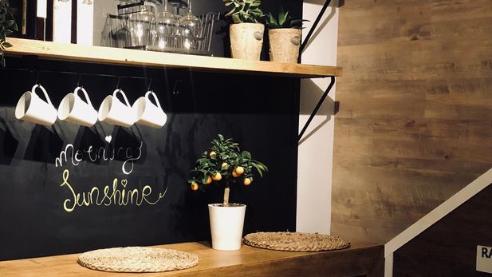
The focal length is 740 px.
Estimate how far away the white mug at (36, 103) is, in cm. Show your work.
Endpoints: (14, 110), (57, 110)
Physical size ~ 13.2 cm
Apparent size = 57 - 14 = 43 px
Depth = focal length * physical size / apparent size = 740 * 13.2 / 43 = 227.2 cm
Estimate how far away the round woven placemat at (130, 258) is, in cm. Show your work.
Endpoints: (77, 260), (198, 259)
Physical size ~ 39.3 cm
Apparent size = sqrt((198 - 77)**2 + (260 - 259)**2) = 121 px
Depth = focal length * physical size / apparent size = 740 * 39.3 / 121 = 240.3 cm
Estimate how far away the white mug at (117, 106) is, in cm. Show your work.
Endpoints: (117, 89), (117, 126)
Physical size ~ 12.3 cm
Apparent size = 126 - 89 = 37 px
Depth = focal length * physical size / apparent size = 740 * 12.3 / 37 = 246.0 cm
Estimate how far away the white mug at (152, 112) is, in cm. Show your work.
Endpoints: (149, 91), (149, 127)
Physical size ~ 12.3 cm
Apparent size = 127 - 91 = 36 px
Depth = focal length * physical size / apparent size = 740 * 12.3 / 36 = 252.8 cm
